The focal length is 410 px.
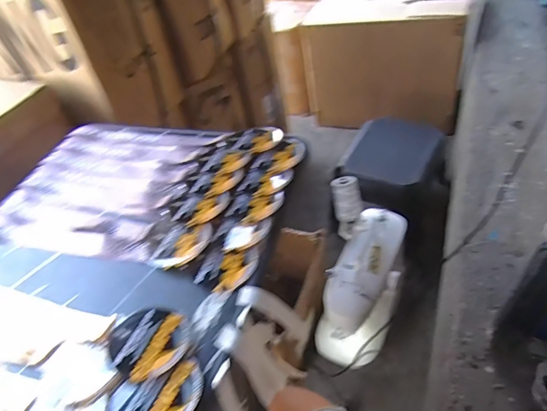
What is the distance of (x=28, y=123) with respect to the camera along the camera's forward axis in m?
0.72

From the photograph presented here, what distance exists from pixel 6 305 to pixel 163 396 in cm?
23.1

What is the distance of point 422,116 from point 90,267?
1.45m

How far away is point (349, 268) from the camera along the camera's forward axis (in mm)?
925

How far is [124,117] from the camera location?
79.1 cm

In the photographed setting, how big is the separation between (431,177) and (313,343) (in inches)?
29.24

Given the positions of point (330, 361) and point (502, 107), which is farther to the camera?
point (502, 107)

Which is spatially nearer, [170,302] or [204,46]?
[170,302]

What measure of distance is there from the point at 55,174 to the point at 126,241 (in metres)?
0.20

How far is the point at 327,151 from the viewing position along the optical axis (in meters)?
1.65

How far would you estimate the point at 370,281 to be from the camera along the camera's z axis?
905mm

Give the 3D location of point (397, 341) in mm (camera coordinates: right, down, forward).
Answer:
(323, 355, 1067)

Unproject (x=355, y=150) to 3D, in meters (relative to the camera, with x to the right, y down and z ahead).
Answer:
(0.280, -0.188, 1.399)

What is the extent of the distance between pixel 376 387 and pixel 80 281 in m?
0.79

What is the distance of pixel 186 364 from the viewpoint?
0.35 m

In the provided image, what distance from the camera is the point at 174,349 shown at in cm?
36.1

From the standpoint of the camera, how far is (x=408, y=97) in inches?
61.46

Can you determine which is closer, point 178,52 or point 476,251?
point 476,251

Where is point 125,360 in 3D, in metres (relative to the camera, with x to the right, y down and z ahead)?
(-0.130, 0.136, 0.358)

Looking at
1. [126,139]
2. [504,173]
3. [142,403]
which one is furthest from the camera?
[504,173]

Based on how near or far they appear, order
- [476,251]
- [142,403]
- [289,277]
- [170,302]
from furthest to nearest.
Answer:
[289,277] → [476,251] → [170,302] → [142,403]

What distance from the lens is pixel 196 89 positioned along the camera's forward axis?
1051 millimetres

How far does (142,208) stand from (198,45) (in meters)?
0.64
